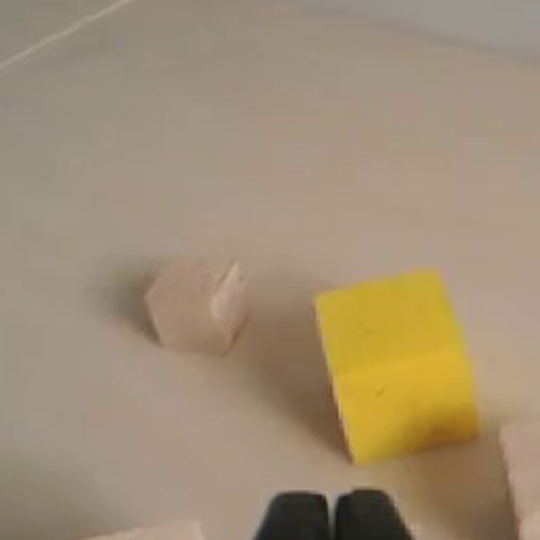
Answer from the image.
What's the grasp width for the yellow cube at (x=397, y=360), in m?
0.060 metres

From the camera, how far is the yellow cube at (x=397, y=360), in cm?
44.9 centimetres

